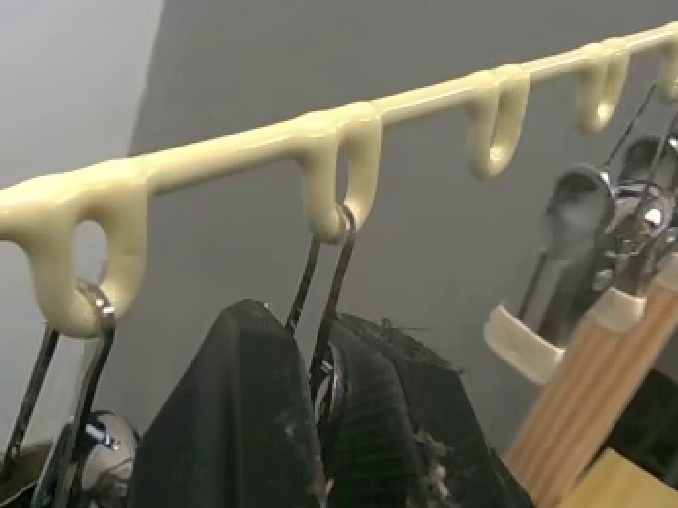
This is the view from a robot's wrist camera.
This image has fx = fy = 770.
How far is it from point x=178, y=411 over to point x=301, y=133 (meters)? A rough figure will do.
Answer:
Roughly 0.04 m.
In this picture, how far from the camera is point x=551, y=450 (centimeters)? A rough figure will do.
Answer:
Close to 51 cm.
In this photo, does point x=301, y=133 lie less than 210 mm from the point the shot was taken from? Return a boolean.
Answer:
True
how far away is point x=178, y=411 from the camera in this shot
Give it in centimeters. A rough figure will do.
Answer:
Looks like 8 cm.
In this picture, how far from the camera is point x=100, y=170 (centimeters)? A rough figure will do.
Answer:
9 cm from the camera.
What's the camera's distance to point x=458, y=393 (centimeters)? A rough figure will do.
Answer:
Close to 8 cm.
